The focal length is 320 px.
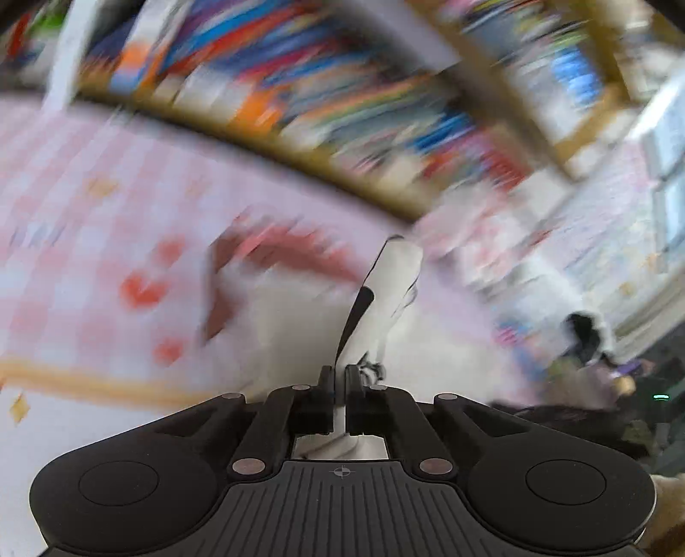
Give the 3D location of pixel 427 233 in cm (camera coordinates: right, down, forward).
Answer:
(14.0, -10.5, 52.2)

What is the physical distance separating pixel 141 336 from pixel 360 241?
29.2cm

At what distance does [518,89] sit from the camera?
37.9cm

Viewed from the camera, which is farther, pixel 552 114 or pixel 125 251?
pixel 552 114

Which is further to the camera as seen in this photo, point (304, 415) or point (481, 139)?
point (481, 139)

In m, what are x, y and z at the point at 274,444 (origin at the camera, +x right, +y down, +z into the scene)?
(-0.016, 0.034, 0.067)

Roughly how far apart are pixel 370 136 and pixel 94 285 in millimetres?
471

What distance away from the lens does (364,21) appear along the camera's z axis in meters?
0.319

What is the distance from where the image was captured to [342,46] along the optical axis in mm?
363

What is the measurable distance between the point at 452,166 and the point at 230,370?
1.798 ft

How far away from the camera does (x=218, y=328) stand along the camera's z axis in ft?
0.715

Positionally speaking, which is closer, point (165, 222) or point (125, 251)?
point (125, 251)

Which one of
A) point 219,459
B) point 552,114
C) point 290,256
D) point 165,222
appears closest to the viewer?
point 219,459

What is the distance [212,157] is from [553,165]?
2.259 ft

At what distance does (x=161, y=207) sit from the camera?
9.88 inches

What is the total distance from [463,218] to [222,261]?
39.2cm

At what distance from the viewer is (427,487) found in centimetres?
5.3

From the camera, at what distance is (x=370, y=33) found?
1.094ft

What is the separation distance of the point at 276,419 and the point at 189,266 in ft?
0.640

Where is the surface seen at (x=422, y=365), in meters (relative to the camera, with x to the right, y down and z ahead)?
(0.082, 0.073, 0.321)

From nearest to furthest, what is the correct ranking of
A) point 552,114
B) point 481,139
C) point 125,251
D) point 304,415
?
point 304,415
point 125,251
point 552,114
point 481,139

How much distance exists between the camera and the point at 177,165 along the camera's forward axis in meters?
0.298

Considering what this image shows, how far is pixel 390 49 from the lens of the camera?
35.4 cm
